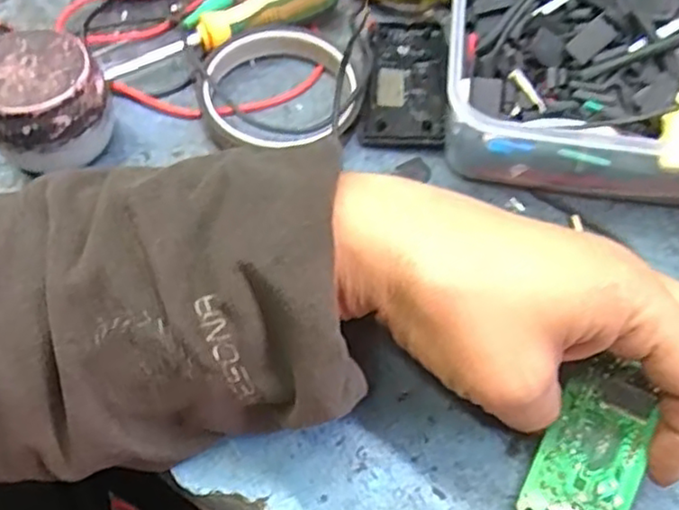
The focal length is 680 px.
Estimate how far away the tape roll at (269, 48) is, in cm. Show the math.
Edges: (196, 85), (357, 85)
True span: about 8.9 cm
Span in the image = 357 - 196 = 161 px
Depth = focal length * true span / span in the image = 680 * 8.9 / 161 = 37.6 cm
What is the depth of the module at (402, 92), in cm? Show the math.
Edges: (402, 24), (402, 147)
True span: about 7.0 cm
Span in the image = 147 - 24 = 123 px
Depth = focal length * true span / span in the image = 680 * 7.0 / 123 = 38.7 cm
